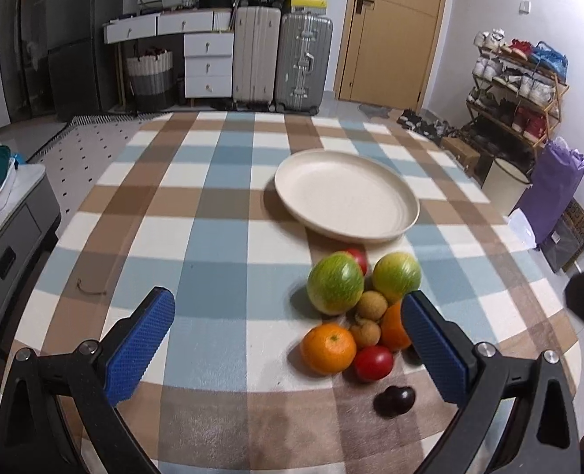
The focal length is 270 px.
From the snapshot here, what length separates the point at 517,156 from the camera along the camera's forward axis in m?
1.24

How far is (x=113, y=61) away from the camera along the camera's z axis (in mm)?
1616

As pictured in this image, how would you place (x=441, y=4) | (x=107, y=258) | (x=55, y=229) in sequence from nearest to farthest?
(x=107, y=258)
(x=55, y=229)
(x=441, y=4)

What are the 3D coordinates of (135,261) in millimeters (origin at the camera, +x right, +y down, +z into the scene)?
(-177, 31, 272)

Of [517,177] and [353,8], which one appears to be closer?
[517,177]

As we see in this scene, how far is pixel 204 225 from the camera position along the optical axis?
1.077 feet

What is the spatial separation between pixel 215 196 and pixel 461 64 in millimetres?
3049

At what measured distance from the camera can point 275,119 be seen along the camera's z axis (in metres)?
0.61

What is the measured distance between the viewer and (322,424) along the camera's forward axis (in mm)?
182

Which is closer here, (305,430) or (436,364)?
(436,364)

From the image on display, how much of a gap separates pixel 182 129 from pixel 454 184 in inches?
23.55

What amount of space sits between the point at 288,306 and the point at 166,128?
488 mm

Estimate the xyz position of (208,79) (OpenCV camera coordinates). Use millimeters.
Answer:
(-663, -1234, 1808)

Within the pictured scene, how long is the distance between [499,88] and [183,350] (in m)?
2.08

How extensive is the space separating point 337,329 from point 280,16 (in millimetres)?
2205

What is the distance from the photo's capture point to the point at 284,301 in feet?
0.88

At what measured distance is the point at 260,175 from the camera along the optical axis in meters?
0.42

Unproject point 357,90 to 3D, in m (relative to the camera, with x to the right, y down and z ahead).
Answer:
(0.752, -1.628, 2.680)

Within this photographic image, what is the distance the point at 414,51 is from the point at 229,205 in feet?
10.61

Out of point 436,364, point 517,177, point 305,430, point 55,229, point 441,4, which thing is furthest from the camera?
point 441,4

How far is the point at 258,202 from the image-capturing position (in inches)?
14.70

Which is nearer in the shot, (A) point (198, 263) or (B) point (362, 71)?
(A) point (198, 263)

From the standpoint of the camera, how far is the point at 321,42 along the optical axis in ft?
5.62
